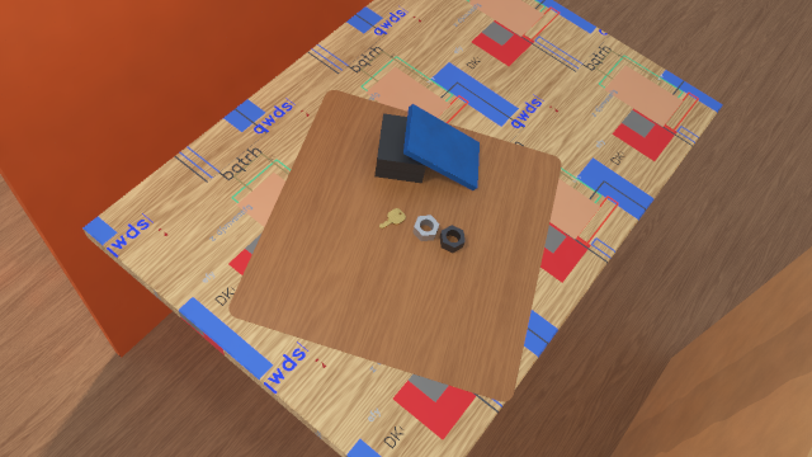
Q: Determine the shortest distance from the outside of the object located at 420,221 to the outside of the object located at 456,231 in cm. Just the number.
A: 0.6
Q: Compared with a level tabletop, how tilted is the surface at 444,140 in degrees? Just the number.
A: 31
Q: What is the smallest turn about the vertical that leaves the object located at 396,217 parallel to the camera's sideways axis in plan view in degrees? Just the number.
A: 39
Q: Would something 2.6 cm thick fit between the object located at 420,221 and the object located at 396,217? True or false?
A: False.
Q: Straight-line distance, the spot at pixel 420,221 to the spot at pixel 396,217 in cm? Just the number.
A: 3.8
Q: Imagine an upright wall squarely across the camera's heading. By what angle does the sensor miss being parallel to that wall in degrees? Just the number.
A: 59
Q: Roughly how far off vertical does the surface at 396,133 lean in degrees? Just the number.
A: 90
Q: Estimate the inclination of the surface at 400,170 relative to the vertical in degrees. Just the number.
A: 0
